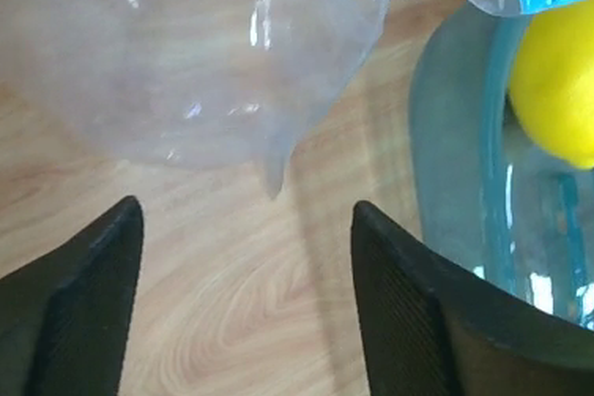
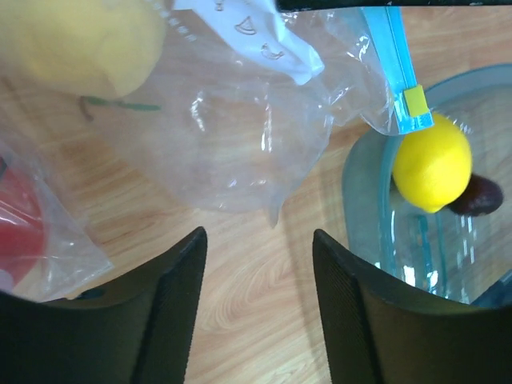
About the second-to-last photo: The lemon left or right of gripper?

Right.

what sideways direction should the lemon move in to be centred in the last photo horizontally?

Left.

